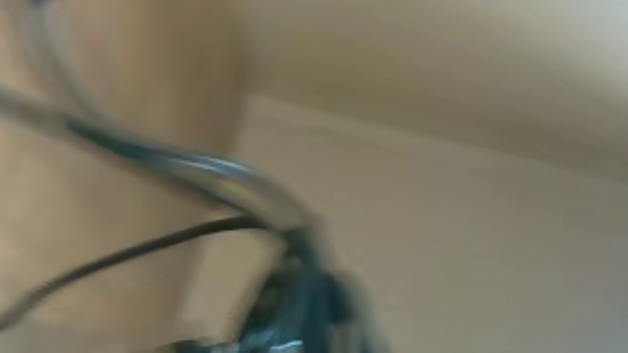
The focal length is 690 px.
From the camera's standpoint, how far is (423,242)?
94.4cm

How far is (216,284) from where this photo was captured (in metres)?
0.932

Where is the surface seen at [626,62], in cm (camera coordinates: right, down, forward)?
(29.5, -10.6, 73.2)

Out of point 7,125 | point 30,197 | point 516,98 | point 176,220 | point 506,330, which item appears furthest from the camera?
point 506,330

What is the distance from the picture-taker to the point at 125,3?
1.664 feet

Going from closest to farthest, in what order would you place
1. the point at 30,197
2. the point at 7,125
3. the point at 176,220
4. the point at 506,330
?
the point at 7,125 → the point at 30,197 → the point at 176,220 → the point at 506,330

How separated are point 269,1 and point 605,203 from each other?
20.34 inches

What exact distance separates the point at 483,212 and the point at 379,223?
13.5 cm

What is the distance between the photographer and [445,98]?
874mm

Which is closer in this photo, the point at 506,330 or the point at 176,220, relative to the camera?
the point at 176,220

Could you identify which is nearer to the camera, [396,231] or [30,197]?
[30,197]

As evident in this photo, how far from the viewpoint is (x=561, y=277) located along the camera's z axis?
93.0 centimetres

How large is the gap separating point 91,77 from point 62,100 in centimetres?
4.3

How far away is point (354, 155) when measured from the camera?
3.210 ft

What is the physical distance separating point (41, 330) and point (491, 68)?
54.8 cm

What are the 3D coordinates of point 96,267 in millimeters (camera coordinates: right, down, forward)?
(-187, 77, 567)

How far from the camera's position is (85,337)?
58.2 cm

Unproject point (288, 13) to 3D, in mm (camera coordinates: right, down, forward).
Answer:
(-31, -176, 779)

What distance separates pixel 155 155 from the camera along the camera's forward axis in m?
0.653

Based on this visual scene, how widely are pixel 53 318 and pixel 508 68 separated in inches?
21.27

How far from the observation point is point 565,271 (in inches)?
36.72

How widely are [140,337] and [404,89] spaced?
1.430 feet

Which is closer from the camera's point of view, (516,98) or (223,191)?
(516,98)
